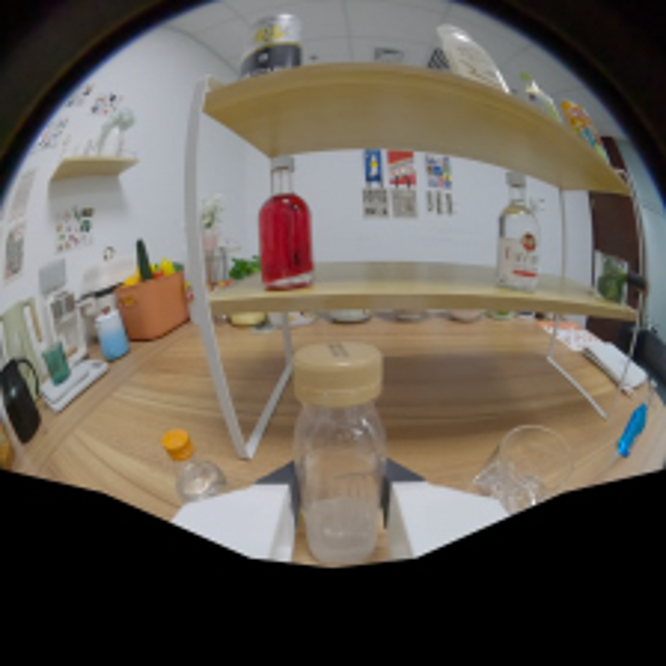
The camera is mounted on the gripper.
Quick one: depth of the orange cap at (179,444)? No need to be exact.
~117 millimeters.
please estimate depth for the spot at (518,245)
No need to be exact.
~147 millimeters.
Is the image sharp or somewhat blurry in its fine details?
Somewhat blurry
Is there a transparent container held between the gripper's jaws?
Yes
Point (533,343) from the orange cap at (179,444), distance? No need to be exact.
~606 millimeters.
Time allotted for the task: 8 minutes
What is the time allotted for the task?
8 minutes
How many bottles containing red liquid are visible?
One
